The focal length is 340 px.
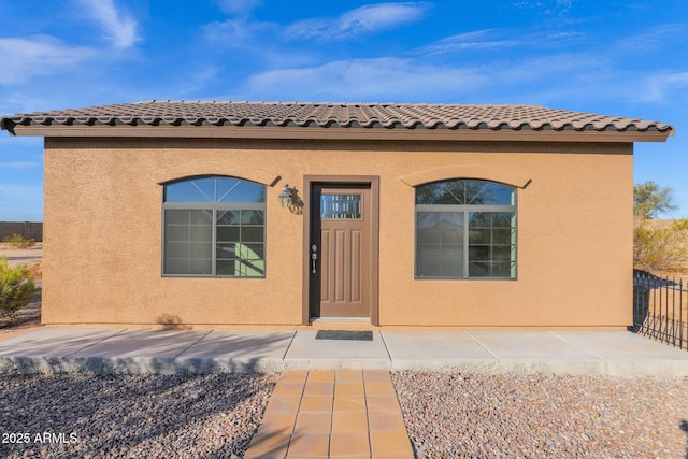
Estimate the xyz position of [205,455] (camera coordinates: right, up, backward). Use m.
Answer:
(-1.17, -1.92, -2.90)

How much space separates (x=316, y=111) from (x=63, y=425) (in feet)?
22.7

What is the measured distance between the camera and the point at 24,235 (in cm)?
3572

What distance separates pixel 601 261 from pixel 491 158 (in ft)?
8.85

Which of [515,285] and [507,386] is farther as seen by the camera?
[515,285]

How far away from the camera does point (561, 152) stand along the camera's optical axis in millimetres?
6227

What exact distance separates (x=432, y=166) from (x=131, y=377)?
18.6 feet

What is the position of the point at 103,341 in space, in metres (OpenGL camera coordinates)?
(-3.78, -1.76, -5.37)

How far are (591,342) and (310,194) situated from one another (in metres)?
5.25

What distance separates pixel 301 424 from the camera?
3.37m

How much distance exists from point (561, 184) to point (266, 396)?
6.04 metres

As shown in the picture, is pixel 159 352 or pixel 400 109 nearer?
pixel 159 352

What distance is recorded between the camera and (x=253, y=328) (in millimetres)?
6152

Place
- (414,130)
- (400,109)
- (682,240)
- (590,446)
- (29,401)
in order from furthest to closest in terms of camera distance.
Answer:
(682,240) → (400,109) → (414,130) → (29,401) → (590,446)

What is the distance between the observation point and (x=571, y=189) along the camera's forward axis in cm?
622

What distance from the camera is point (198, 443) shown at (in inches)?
120

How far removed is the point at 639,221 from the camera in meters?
12.9

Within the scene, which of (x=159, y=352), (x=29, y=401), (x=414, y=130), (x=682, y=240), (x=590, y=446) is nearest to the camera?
(x=590, y=446)

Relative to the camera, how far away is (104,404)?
374 centimetres

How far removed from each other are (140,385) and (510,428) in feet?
13.9

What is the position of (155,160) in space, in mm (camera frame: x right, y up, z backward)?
(-3450, 1258, -6246)

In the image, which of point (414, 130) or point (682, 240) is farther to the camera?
point (682, 240)

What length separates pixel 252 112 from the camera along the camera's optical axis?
7578mm
